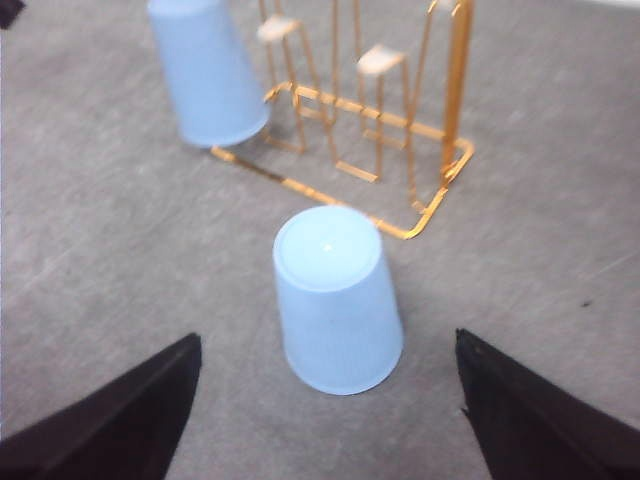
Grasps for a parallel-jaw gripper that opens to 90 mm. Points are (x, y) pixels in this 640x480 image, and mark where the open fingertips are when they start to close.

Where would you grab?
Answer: [[262, 304], [405, 278]]

